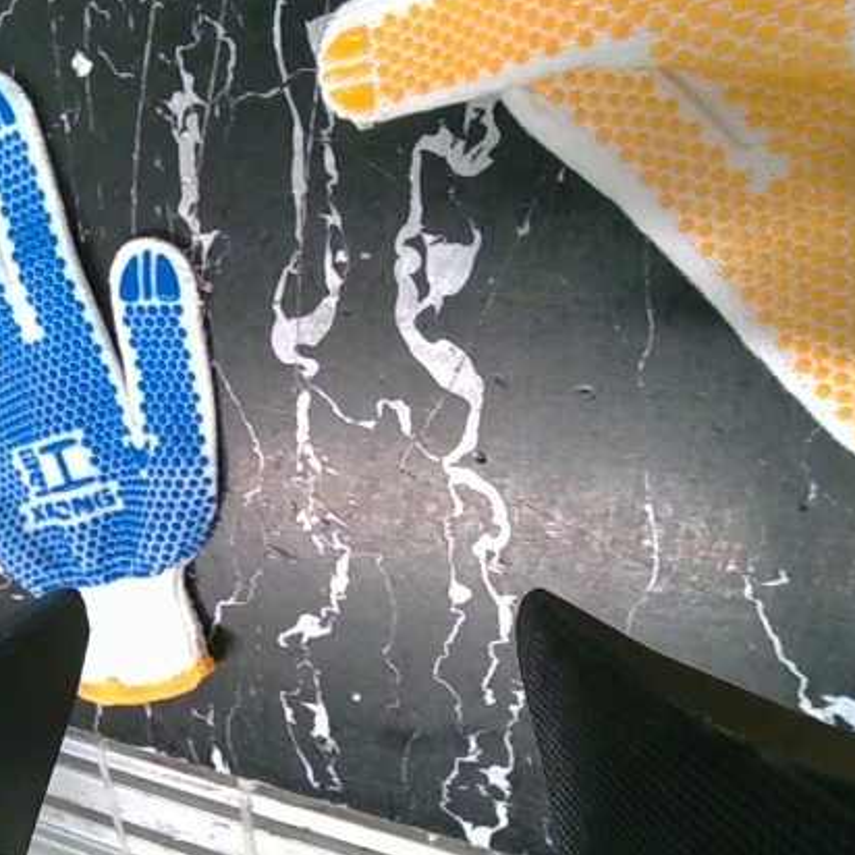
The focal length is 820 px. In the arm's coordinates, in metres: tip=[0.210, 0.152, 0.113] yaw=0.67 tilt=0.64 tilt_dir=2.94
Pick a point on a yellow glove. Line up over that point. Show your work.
Yellow glove: pixel (785, 138)
Spot straight below the gripper: (458, 449)
Error right in the picture ≈ 0.067 m
Error up in the picture ≈ 0.082 m
Picture right, in the arm's axes = (cos(yaw), sin(yaw)) = (cos(0.67), sin(0.67)) = (0.784, 0.621)
Picture up, in the arm's axes = (-sin(yaw), cos(yaw)) = (-0.621, 0.784)
Move = error right × picture right + error up × picture up = 0.067 × (0.784, 0.621) + 0.082 × (-0.621, 0.784) = (0.002, 0.106) m
Goal = tip + move = (0.210, 0.152) + (0.002, 0.106) = (0.212, 0.258) m
Length of the move = √(0.002² + 0.106²) = 0.106 m
Lined up to begin with (within 0.02 m)? 0.106 ≥ 0.02, so no
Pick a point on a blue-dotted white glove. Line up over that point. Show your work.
Blue-dotted white glove: pixel (75, 449)
Spot straight below the gripper: (458, 449)
Error right in the picture ≈ -0.131 m
Error up in the picture ≈ -0.016 m
Picture right, in the arm's axes = (cos(yaw), sin(yaw)) = (cos(0.67), sin(0.67)) = (0.784, 0.621)
Picture up, in the arm's axes = (-sin(yaw), cos(yaw)) = (-0.621, 0.784)
Move = error right × picture right + error up × picture up = -0.131 × (0.784, 0.621) + (-0.016) × (-0.621, 0.784) = (-0.093, -0.094) m
Goal = tip + move = (0.210, 0.152) + (-0.093, -0.094) = (0.117, 0.058) m
Length of the move = √((-0.093)² + (-0.094)²) = 0.132 m
Lined up to begin with (within 0.02 m)? 0.132 ≥ 0.02, so no
